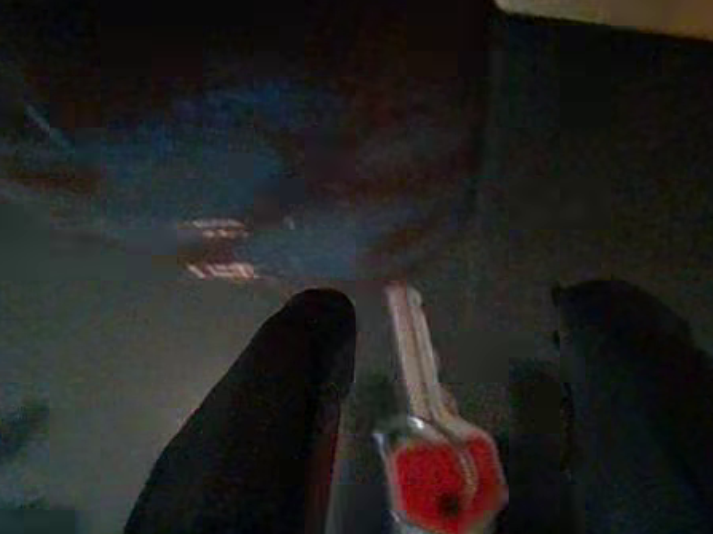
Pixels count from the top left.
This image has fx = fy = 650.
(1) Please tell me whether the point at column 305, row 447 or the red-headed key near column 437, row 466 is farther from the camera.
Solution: red-headed key near column 437, row 466
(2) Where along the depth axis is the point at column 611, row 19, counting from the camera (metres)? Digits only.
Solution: 0.147
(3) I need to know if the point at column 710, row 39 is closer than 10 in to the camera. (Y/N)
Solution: Y
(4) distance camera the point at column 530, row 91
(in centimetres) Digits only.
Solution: 16.7
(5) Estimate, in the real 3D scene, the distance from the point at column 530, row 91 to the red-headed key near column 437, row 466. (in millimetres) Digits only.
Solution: 102
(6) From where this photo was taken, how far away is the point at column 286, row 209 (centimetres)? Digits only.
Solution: 17.1
